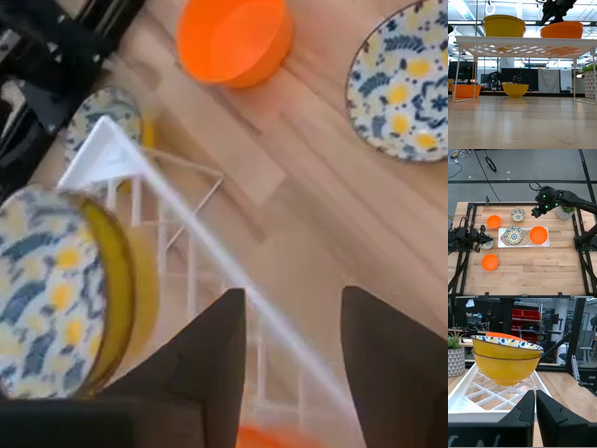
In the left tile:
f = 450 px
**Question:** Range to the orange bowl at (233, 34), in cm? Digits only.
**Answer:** 46.3

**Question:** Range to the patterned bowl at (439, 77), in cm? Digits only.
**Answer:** 33.7

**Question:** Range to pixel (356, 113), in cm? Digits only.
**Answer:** 32.9

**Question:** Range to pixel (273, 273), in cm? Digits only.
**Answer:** 40.6

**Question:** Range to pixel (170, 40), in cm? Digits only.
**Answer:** 52.1

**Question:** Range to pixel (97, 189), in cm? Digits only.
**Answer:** 34.1

